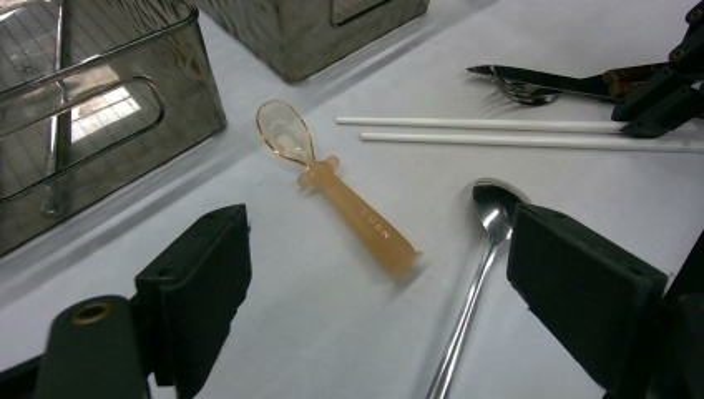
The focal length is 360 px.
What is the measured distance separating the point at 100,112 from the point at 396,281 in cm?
20.3

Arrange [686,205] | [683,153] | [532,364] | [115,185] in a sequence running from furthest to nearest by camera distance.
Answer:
[683,153]
[686,205]
[115,185]
[532,364]

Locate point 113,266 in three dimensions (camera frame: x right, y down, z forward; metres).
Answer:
(-0.119, 0.033, 0.178)

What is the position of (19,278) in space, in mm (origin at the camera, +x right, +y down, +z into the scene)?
(-160, 38, 172)

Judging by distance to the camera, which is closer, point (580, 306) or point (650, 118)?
point (580, 306)

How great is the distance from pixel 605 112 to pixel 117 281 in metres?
0.33

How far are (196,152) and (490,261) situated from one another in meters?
0.18

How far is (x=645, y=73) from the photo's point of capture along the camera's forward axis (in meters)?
0.27

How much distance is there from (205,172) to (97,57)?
0.08 meters

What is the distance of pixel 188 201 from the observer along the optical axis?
0.20m

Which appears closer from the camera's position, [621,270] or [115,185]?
[621,270]

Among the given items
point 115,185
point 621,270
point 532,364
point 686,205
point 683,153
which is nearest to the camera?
point 621,270

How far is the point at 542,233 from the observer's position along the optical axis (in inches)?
3.32

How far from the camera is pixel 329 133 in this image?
0.23 metres

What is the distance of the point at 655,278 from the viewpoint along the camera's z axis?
6.2 centimetres

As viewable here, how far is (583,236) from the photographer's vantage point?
0.253 ft

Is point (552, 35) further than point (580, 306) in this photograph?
Yes

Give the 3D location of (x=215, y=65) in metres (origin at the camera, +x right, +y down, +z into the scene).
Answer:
(-0.098, -0.096, 0.257)

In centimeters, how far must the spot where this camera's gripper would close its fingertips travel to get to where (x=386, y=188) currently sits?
10.1

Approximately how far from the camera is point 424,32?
29.3 centimetres

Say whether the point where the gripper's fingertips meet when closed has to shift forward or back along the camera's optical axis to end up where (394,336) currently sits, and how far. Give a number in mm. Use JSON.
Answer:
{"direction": "forward", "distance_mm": 56}

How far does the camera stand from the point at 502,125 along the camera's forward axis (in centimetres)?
24.2

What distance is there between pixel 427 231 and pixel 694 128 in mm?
218

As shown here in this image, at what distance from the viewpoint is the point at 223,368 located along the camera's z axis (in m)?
0.16

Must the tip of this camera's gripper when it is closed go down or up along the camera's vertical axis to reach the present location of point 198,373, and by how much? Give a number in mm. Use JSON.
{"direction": "down", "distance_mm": 26}

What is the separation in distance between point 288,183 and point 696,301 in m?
0.18

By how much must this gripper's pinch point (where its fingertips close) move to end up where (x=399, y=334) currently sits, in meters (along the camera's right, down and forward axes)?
(0.013, 0.056, 0.057)
